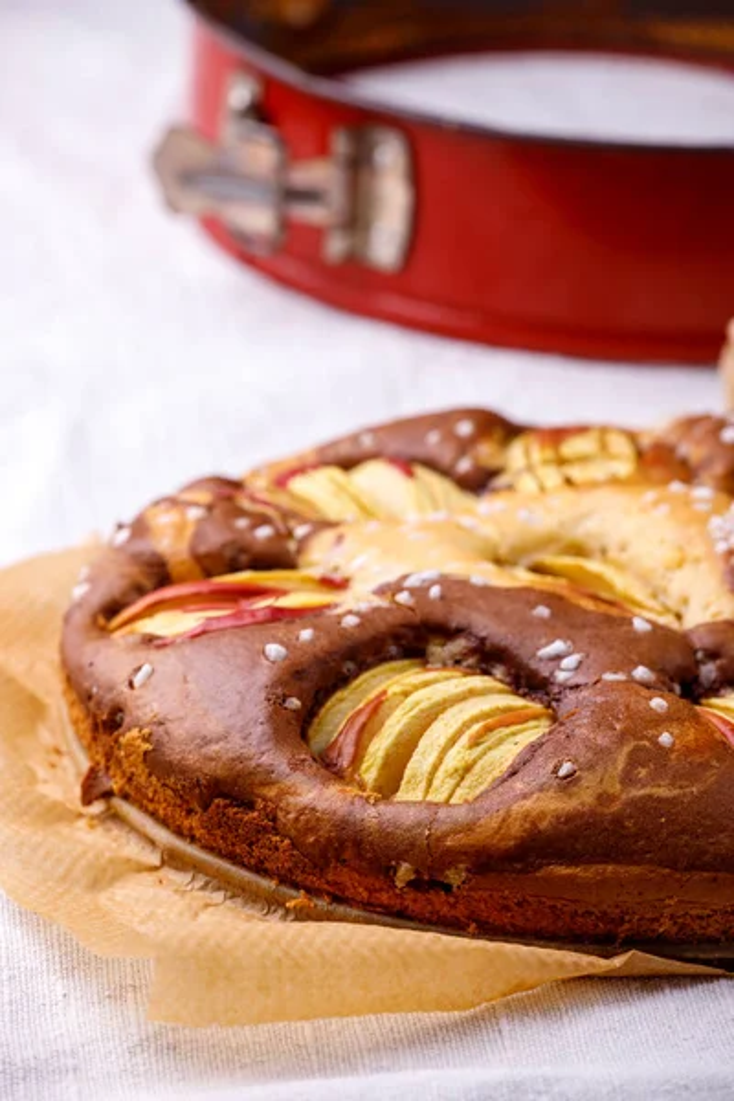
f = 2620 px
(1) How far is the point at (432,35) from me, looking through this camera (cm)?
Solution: 86.7
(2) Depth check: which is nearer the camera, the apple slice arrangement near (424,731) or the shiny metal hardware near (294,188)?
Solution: apple slice arrangement
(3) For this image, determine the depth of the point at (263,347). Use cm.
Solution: 79.0
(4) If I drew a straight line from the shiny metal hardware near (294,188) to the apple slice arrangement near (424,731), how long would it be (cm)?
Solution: 29.1
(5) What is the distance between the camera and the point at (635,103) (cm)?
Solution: 83.2
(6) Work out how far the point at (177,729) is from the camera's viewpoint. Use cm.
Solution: 52.2
